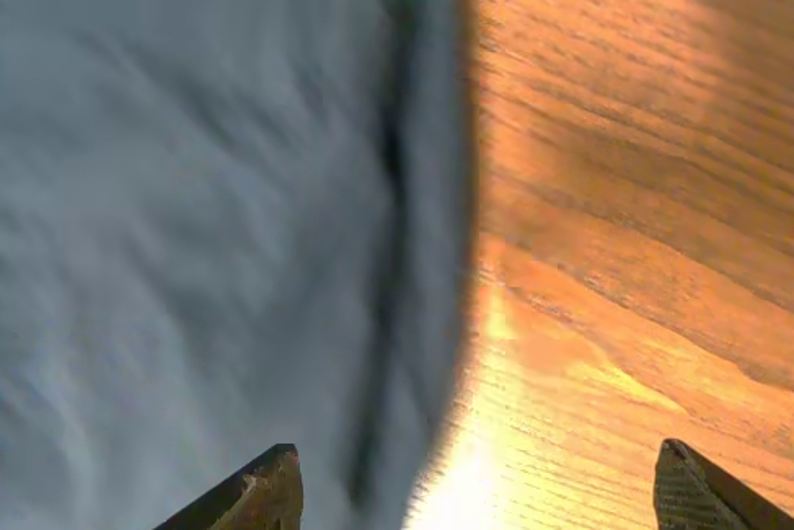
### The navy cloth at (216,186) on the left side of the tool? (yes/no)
yes

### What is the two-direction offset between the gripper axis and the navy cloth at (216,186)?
3.5 inches left, then 1.1 inches up

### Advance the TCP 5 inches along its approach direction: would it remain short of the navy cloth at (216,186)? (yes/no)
no

